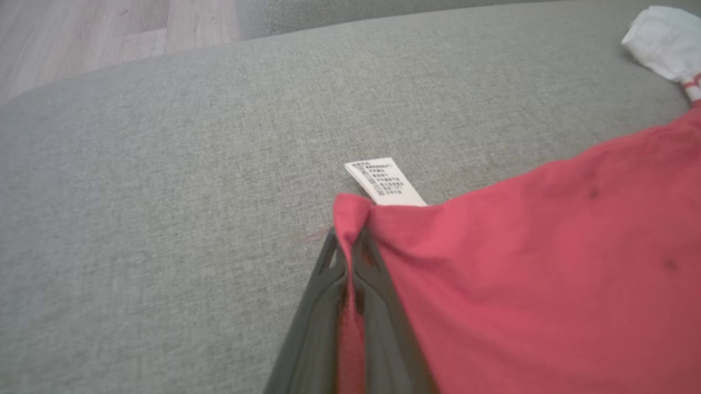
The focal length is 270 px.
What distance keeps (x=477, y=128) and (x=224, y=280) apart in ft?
0.44

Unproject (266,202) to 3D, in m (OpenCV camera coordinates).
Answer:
(-0.036, 0.002, 0.118)

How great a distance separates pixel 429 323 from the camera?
8.8 cm

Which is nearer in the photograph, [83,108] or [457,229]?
[457,229]

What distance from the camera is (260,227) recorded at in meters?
0.11

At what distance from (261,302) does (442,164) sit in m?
0.10

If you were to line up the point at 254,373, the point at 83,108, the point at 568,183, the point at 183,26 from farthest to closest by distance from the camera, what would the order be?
the point at 183,26 → the point at 83,108 → the point at 568,183 → the point at 254,373

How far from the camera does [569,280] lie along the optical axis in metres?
0.10

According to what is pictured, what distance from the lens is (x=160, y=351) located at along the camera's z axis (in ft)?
0.29

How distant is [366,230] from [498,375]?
0.06m

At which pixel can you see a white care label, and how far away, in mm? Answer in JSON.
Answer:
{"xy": [387, 182], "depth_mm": 120}

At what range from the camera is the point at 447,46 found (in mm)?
178

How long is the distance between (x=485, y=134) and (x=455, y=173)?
0.100ft

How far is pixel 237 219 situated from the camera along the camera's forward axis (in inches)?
4.49

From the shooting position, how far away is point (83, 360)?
89 millimetres

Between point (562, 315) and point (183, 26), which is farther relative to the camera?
point (183, 26)

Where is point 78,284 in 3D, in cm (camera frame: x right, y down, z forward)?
(-10.9, 3.5, 10.2)

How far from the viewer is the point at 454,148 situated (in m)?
0.13
